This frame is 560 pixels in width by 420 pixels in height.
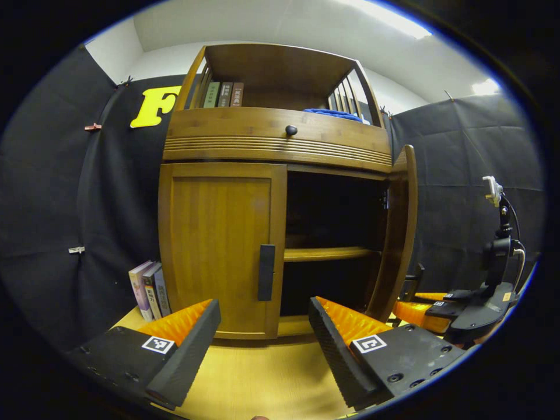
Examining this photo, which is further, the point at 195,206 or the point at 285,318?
the point at 285,318

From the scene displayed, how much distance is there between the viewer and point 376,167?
1.366ft

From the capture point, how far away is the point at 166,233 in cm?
35.3

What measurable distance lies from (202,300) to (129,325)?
0.421 m

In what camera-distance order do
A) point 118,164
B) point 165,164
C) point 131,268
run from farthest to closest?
point 131,268 → point 118,164 → point 165,164

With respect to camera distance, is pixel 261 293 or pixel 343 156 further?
pixel 343 156

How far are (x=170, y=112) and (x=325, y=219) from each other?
0.966 meters

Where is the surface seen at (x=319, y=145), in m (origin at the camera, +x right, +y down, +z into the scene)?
(0.094, -0.169, 0.402)

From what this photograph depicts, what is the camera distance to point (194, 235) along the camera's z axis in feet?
1.221

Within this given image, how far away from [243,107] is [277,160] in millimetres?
175

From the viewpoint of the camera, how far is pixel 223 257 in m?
0.387

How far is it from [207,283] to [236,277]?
0.074 metres

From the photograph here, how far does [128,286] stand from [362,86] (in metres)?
1.516

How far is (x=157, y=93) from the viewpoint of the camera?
672mm

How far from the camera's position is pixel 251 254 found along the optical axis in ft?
1.302

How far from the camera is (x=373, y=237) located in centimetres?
49.1

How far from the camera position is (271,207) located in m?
0.397

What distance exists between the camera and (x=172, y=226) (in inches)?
14.18

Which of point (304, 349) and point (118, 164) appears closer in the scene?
point (304, 349)

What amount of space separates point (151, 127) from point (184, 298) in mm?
895

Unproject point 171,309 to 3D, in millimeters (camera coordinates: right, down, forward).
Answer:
(-283, 304, 370)

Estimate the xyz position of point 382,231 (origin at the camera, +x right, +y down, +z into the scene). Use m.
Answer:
(0.279, 0.065, 0.449)

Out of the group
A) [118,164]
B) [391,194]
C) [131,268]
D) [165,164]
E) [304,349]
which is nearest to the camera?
[165,164]
